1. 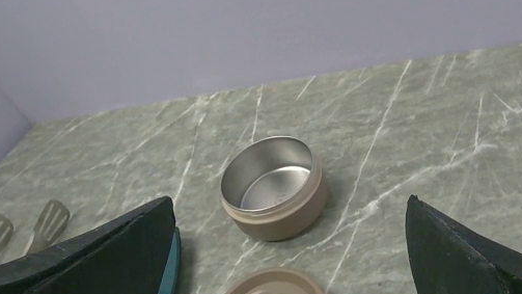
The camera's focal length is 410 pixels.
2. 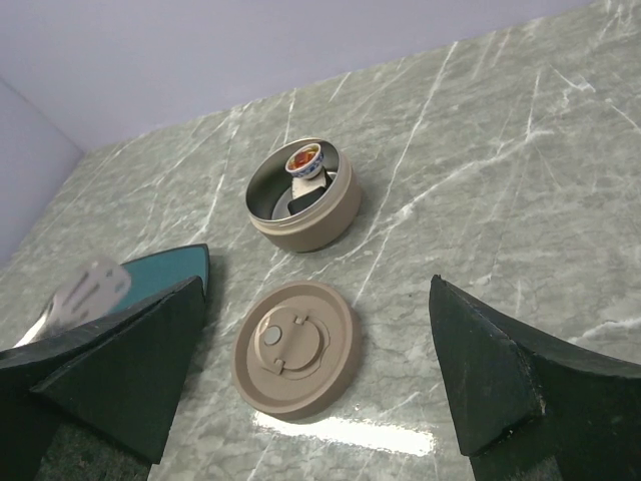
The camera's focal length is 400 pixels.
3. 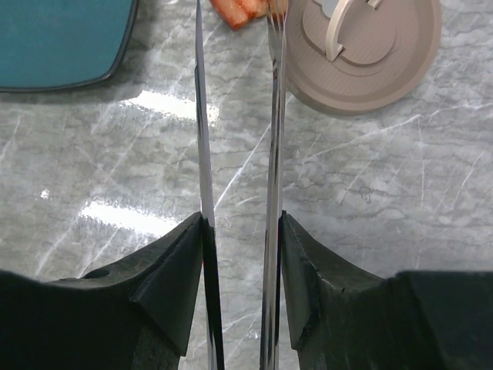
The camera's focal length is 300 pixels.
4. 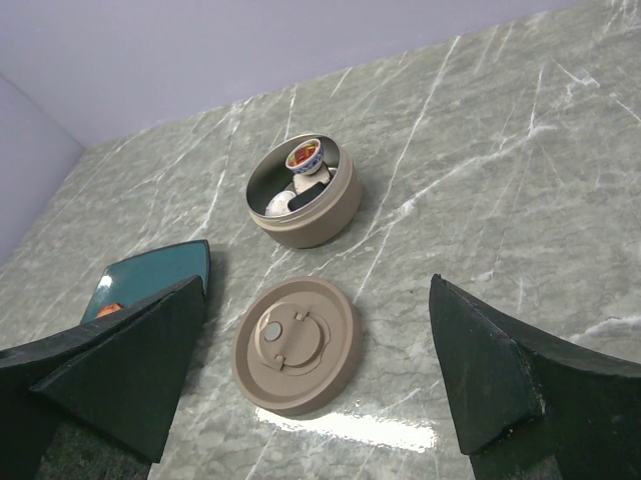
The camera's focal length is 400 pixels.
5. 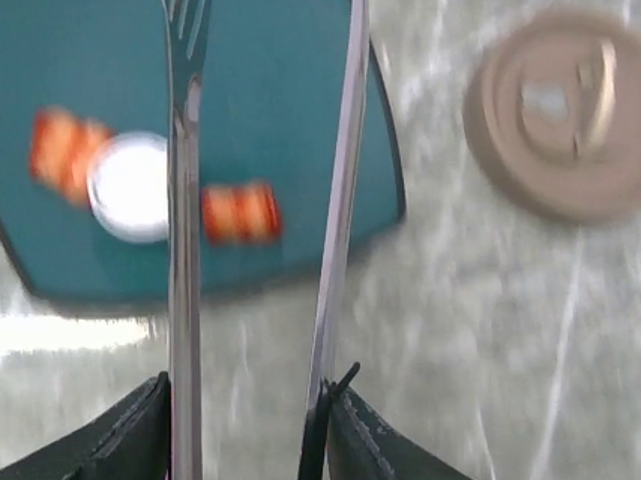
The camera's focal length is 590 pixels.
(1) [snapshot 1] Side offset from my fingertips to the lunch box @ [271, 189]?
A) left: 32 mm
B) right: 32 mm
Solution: A
